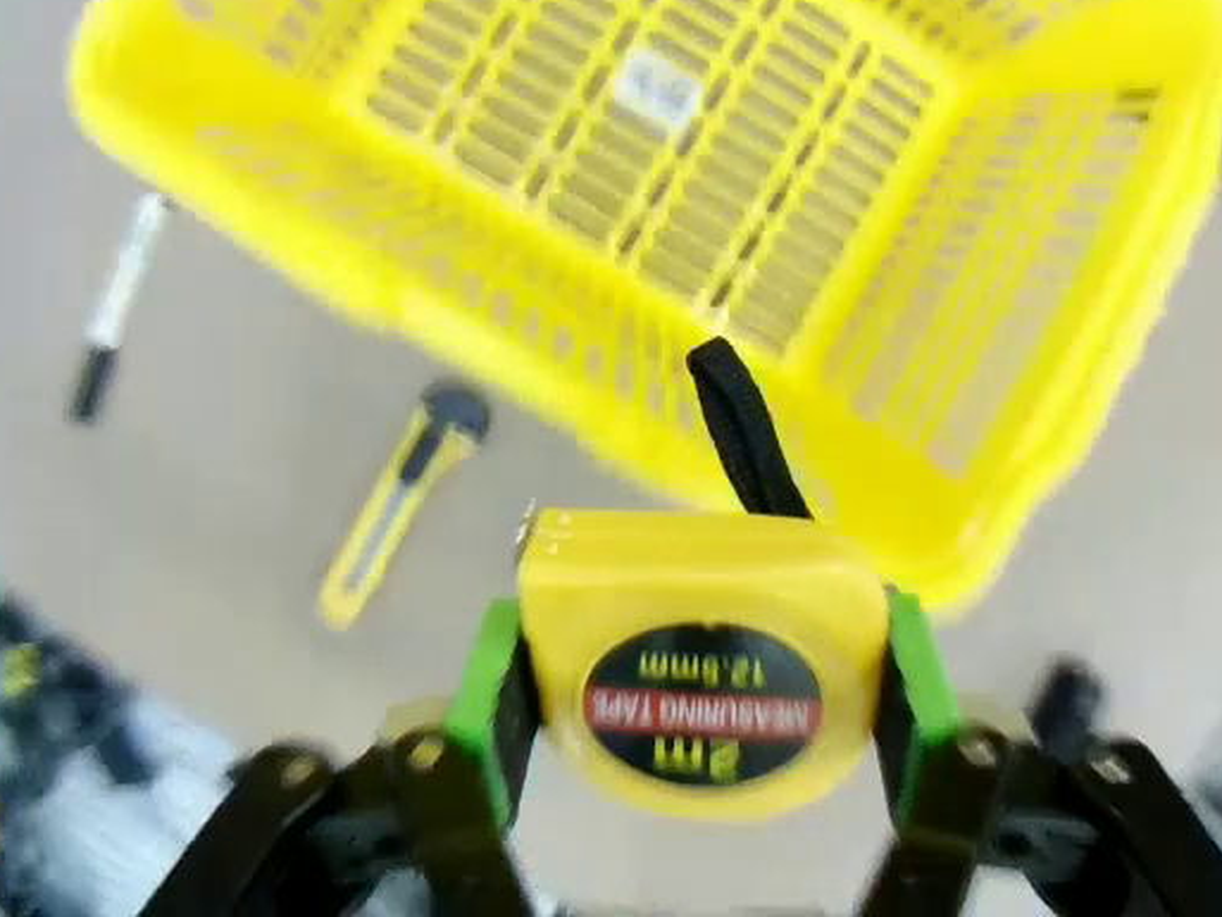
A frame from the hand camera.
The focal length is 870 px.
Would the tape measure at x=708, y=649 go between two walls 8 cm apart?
yes
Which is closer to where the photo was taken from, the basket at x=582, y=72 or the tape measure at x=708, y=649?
the tape measure
